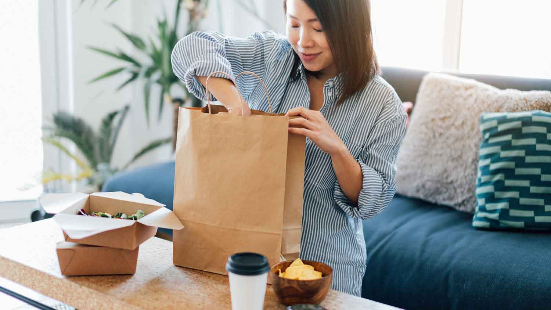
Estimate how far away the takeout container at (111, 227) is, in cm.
94.8
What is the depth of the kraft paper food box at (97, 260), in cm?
95.6
